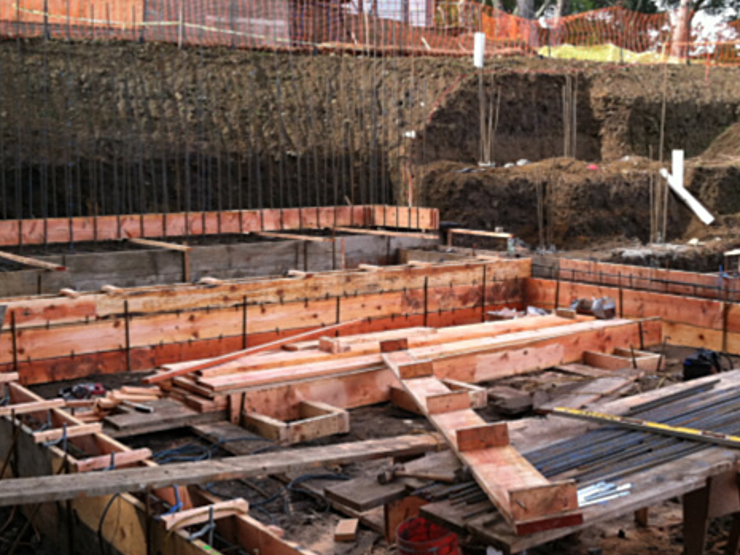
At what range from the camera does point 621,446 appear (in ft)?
14.8

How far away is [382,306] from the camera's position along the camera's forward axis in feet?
33.9

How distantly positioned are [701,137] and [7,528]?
18.8 metres

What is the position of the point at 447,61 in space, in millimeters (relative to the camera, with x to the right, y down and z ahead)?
(1770, -4912, 20846)

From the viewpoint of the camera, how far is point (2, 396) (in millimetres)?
6964

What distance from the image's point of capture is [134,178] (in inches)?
638

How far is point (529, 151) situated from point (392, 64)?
3.61m

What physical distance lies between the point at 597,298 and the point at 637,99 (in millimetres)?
11670

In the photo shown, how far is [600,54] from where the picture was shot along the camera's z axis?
83.6 feet

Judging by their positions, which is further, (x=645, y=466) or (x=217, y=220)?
(x=217, y=220)

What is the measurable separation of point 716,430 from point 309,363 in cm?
409

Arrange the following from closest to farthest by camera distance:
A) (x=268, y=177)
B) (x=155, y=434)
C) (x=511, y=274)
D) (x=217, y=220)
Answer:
(x=155, y=434), (x=511, y=274), (x=217, y=220), (x=268, y=177)

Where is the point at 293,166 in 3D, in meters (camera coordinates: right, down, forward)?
(-1.42, -2.09, 17.49)

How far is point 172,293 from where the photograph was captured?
9050 mm

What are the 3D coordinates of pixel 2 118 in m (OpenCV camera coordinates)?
(-5.67, -2.47, 14.73)

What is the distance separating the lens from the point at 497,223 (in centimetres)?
1670

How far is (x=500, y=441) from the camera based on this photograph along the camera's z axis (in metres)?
4.24

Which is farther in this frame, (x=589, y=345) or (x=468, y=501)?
(x=589, y=345)

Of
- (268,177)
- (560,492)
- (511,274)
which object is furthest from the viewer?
(268,177)

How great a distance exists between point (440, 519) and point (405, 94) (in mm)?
16606

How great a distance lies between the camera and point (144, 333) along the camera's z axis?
8.95 m

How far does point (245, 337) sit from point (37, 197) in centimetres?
752

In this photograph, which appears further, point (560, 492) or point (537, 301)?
point (537, 301)
